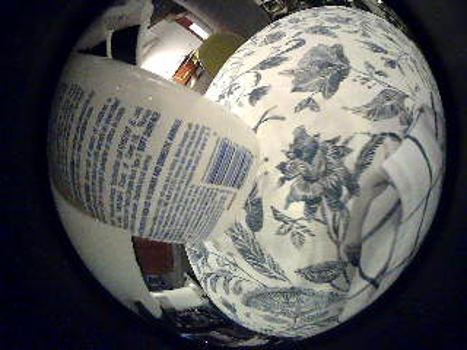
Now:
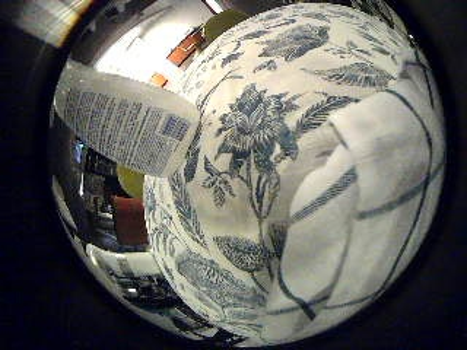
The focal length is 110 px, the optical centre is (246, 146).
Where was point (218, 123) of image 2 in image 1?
[277, 172]
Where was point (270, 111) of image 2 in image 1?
[331, 157]
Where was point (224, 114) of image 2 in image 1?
[282, 163]
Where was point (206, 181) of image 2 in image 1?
[280, 229]
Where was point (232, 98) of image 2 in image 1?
[283, 143]
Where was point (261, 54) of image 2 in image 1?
[294, 89]
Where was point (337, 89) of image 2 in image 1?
[376, 126]
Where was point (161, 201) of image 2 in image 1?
[216, 250]
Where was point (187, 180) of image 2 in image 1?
[254, 230]
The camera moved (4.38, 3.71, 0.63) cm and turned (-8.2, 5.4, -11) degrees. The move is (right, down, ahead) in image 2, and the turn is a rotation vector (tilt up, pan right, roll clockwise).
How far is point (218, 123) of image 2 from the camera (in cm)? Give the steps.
In image 1: (277, 172)
Lens distortion: small
With the camera's turn undone = (277, 172) rotated by (8.2, -5.4, 11) degrees = (262, 160)
Parallax in x = 262 - 218 = 44 px
Pixels from centre = 262 - 246 = 16 px
Depth = (focal length · move right - pixels from centre · move ahead) / parallax = (110 · 4.38 - 16 · 0.63) / 44 = (481.8 - 10.08) / 44 = 471.72 / 44 = 10.7 cm
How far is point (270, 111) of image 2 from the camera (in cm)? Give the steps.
In image 1: (331, 157)
Lens distortion: too large to triangulate
Depth ≈ 8.2 cm
